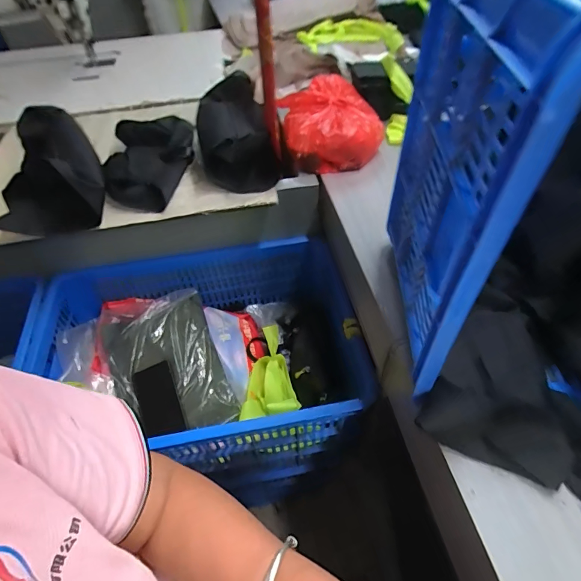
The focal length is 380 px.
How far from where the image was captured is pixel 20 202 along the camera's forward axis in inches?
26.25

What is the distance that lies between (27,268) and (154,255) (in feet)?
0.77

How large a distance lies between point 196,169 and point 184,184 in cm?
5.2

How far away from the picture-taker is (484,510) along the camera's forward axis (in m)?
0.42

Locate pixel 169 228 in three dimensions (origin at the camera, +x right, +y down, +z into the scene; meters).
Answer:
(-0.234, -0.119, 0.740)

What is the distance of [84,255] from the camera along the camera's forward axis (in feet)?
2.48

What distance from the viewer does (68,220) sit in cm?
68.1

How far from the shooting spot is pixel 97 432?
0.895 feet

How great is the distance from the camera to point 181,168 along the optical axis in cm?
77.6

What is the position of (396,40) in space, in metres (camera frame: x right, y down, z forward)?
(0.321, -0.760, 1.167)

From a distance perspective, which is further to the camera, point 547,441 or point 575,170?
point 575,170

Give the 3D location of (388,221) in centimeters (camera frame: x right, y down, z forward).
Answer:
(16.2, -11.4, 63.4)

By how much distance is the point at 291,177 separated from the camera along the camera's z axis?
2.571 feet

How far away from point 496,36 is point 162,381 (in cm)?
74.4

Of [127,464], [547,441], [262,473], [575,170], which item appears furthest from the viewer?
[262,473]

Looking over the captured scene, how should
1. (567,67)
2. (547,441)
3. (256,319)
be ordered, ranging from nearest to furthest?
1. (567,67)
2. (547,441)
3. (256,319)

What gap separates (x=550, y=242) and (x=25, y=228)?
802 mm

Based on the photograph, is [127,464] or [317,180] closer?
[127,464]

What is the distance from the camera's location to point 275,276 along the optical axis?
92.9 centimetres

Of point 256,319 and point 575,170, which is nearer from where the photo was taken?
point 575,170

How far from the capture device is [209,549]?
0.954 feet

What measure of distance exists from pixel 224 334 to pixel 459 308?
2.118 feet

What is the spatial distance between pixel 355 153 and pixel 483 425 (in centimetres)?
55.0
